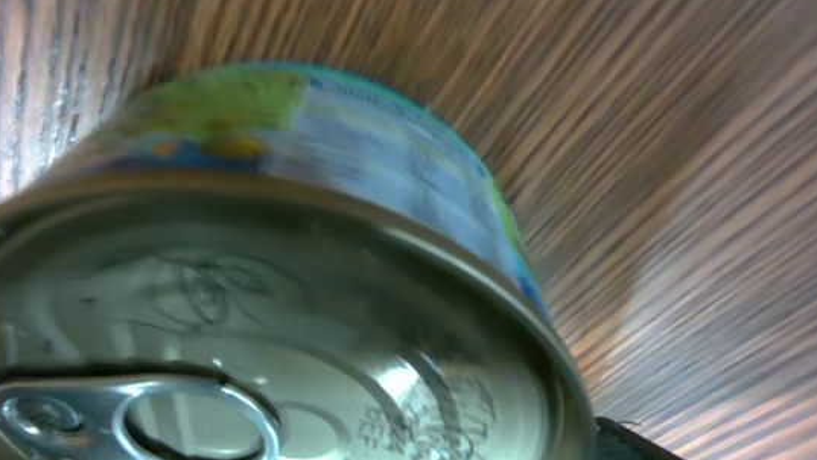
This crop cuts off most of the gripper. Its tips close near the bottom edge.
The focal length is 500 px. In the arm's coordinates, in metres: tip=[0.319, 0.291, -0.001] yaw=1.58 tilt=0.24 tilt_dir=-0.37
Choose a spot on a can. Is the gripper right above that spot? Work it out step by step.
Can: at (274, 241)
Where the gripper would land: (346, 390)
Gap right in the picture ≈ -0.005 m
Gap up in the picture ≈ 0.057 m
Picture right, in the arm's axes = (cos(yaw), sin(yaw)) = (cos(1.58), sin(1.58)) = (-0.009, 1.000)
Picture up, in the arm's axes = (-sin(yaw), cos(yaw)) = (-1.000, -0.009)
Move = gap right × picture right + gap up × picture up = -0.005 × (-0.009, 1.000) + 0.057 × (-1.000, -0.009) = (-0.057, -0.006) m
Target = tip + move = (0.319, 0.291) + (-0.057, -0.006) = (0.262, 0.285) m
Length of the move = √((-0.057)² + (-0.006)²) = 0.057 m
Lined up (within 0.02 m)? 0.057 ≥ 0.02, so no
